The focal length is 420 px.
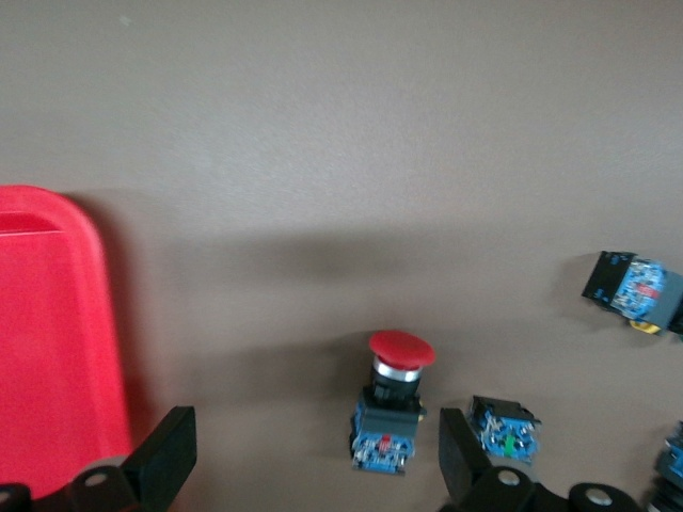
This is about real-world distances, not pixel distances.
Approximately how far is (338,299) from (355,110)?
11.2cm

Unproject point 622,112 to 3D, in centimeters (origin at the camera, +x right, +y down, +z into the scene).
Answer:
(17.1, -9.1, 25.2)

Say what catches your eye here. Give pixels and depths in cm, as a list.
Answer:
- green-capped button [504, 432]: 24.4 cm

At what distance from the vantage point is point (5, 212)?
20.1cm

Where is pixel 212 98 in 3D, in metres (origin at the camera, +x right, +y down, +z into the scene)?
(-0.074, -0.091, 0.231)

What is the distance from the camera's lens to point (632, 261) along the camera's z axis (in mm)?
239

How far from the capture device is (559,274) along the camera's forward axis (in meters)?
0.263

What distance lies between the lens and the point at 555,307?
0.870ft

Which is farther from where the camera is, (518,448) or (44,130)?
(518,448)

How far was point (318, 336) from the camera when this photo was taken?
0.254m

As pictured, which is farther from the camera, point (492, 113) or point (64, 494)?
point (492, 113)

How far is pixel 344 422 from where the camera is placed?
0.263 metres

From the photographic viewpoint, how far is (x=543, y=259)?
260mm

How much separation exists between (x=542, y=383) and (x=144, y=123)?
0.959ft

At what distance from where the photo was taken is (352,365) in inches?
10.19

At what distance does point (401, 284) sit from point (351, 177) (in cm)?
7.1

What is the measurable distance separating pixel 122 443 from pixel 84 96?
0.190 meters
